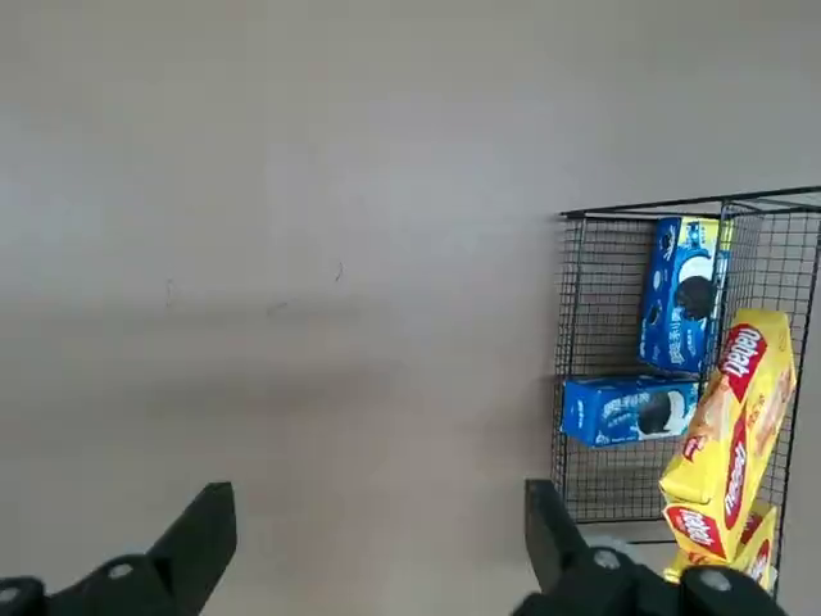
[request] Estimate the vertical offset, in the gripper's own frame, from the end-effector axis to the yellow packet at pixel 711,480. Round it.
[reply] 9 cm down
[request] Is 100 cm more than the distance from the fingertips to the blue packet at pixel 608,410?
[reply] yes
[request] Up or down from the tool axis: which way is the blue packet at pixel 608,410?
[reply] down
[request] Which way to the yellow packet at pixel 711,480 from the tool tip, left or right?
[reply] right
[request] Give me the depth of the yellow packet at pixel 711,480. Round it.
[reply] approximately 35 cm
